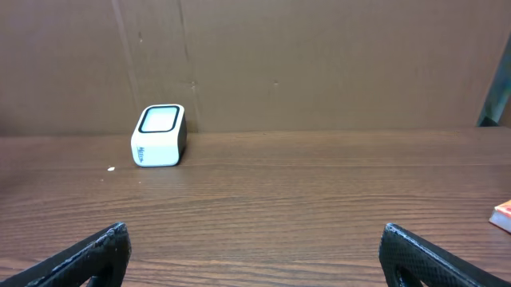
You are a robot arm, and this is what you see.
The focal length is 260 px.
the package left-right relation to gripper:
right
